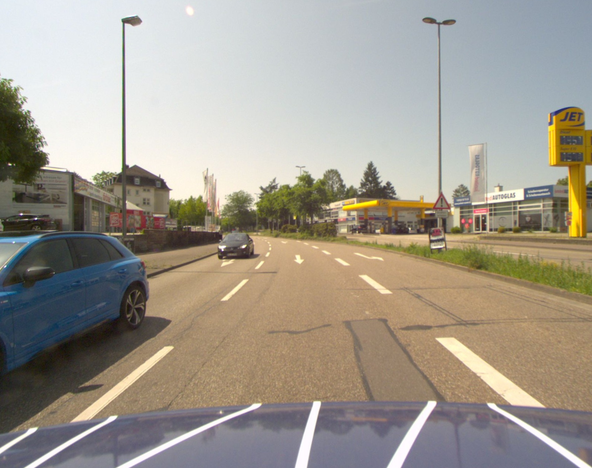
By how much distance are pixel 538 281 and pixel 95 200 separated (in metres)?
43.6

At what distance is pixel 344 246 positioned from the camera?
91.6 ft

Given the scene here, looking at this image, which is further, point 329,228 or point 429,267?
point 329,228

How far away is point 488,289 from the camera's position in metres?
8.33

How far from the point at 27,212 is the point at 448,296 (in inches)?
1427

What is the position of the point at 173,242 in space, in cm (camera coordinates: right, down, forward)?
(-908, 64, 2633)

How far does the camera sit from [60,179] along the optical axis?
32282mm

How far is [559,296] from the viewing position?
6657 mm

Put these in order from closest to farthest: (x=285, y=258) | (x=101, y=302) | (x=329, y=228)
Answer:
(x=101, y=302)
(x=285, y=258)
(x=329, y=228)

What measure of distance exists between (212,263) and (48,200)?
23836mm

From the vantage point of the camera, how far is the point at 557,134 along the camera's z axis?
19376 millimetres

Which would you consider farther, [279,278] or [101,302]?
[279,278]

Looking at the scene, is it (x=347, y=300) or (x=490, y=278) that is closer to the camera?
(x=347, y=300)

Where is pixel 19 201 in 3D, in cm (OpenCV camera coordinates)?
(-2402, -289, 3154)

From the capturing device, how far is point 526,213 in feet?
112

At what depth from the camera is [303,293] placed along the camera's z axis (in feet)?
29.0

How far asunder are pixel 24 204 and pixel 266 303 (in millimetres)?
33466

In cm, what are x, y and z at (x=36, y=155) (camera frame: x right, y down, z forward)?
(-1104, -336, 1536)

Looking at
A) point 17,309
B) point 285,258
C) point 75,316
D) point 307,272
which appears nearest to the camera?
point 17,309

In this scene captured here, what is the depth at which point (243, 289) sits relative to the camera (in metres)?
9.66

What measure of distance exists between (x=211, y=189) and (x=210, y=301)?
35.1 meters

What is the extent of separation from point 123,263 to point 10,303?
2.18 m

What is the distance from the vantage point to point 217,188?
146 ft
